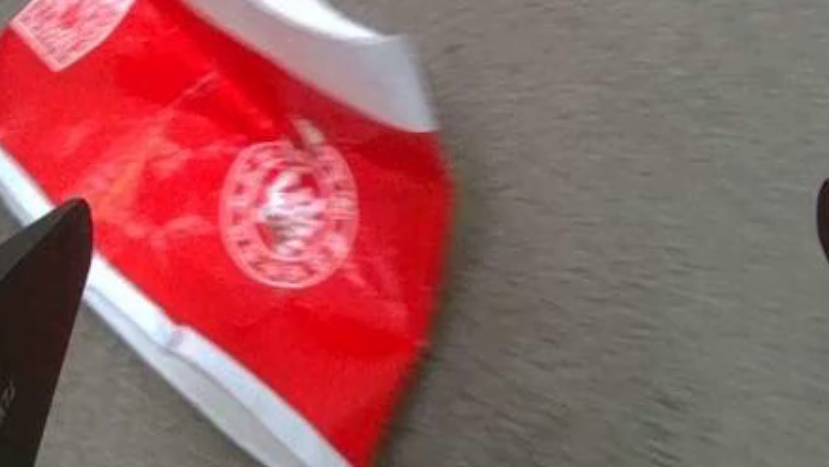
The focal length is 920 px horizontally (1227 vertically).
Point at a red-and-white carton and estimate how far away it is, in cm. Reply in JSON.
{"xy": [218, 191], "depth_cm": 27.0}
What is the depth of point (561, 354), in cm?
27.1
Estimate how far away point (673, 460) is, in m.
0.258
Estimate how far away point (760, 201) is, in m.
0.288
